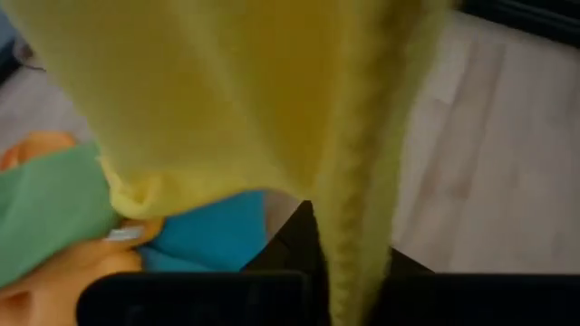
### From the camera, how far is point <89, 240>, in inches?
8.7

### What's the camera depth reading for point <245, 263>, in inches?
10.1

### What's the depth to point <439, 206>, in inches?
12.4

